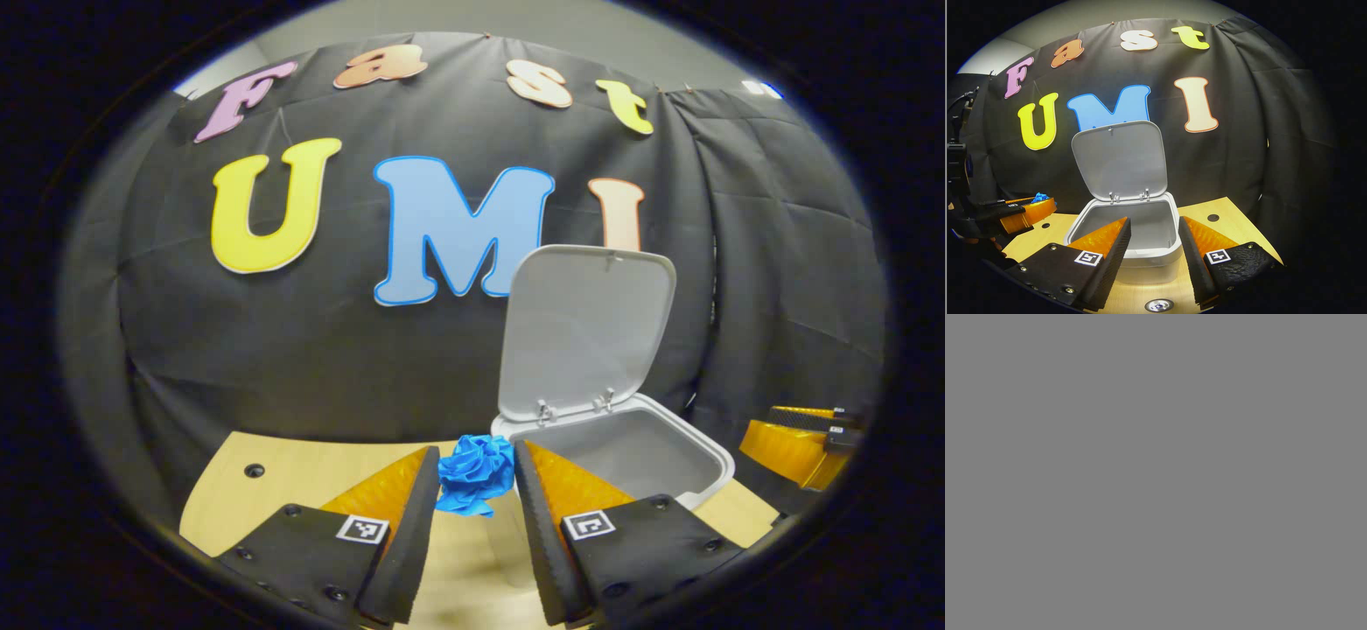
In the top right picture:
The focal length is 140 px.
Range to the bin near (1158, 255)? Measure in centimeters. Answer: Approximately 14.3 centimeters.
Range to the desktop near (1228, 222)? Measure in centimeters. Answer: Approximately 48.2 centimeters.
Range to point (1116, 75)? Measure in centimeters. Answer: Approximately 48.0 centimeters.
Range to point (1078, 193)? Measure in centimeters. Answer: Approximately 57.4 centimeters.
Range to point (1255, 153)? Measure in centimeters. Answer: Approximately 61.6 centimeters.
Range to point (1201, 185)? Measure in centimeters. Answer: Approximately 63.5 centimeters.
